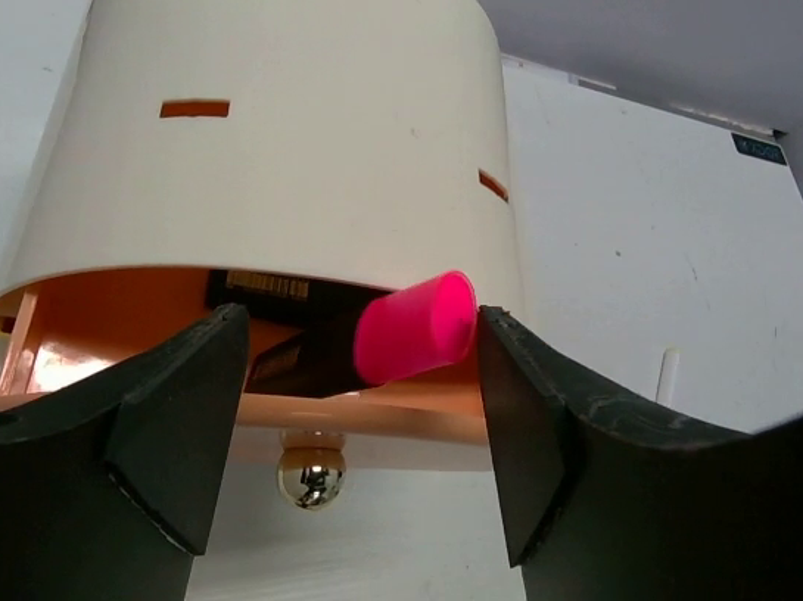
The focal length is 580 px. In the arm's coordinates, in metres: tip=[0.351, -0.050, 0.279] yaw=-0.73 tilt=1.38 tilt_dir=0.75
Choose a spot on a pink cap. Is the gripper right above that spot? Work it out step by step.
Pink cap: at (419, 329)
Where the gripper would land: (353, 323)
Offset right in the picture: about 0.008 m
Offset up in the picture: about -0.008 m
Picture right, in the arm's axes = (cos(yaw), sin(yaw)) = (cos(-0.73), sin(-0.73)) = (0.745, -0.667)
Picture up, in the arm's axes = (-sin(yaw), cos(yaw)) = (0.667, 0.745)
Move = offset right * picture right + offset up * picture up = 0.008 * (0.745, -0.667) + (-0.008) * (0.667, 0.745) = (0.001, -0.011) m
New position = tip + move = (0.351, -0.050) + (0.001, -0.011) = (0.352, -0.061) m
Distance to move = sqrt(0.001^2 + (-0.011)^2) = 0.011 m
Lined up (within 0.02 m)? 0.011 < 0.02, so yes
